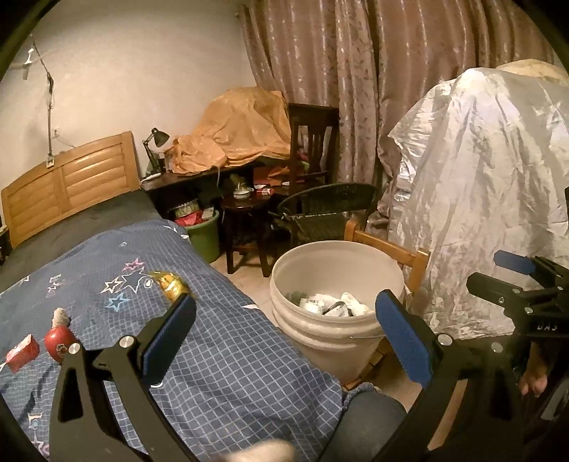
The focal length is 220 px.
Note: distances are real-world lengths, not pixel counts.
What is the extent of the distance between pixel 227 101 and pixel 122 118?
3.067ft

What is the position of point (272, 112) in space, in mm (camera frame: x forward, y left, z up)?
(1469, 113, 926)

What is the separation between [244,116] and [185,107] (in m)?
0.719

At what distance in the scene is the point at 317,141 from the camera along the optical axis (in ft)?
4.067

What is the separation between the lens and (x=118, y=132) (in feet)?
4.125

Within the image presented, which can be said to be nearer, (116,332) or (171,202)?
(116,332)

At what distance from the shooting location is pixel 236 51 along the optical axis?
1.655 metres

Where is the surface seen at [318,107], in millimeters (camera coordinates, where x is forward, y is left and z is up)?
(1082, -175, 720)

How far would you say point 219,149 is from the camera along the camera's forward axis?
4.583 feet

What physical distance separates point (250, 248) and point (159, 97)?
1578 mm

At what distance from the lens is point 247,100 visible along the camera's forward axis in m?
1.395

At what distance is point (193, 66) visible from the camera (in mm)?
1464

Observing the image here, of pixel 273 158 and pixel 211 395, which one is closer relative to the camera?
pixel 211 395

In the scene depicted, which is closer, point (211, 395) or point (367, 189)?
point (211, 395)

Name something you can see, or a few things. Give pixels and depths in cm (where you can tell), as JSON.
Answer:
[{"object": "green bin", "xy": [204, 234], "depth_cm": 128.7}, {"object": "wicker chair", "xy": [327, 210], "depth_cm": 93.0}, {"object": "red packet", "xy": [23, 351]}, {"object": "crumpled gold wrapper", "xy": [169, 282], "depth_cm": 36.2}, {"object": "white bucket", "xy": [320, 341], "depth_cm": 31.7}]

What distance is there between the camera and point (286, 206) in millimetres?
963

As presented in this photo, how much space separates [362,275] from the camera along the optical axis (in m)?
0.493

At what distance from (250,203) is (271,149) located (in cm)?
44.0
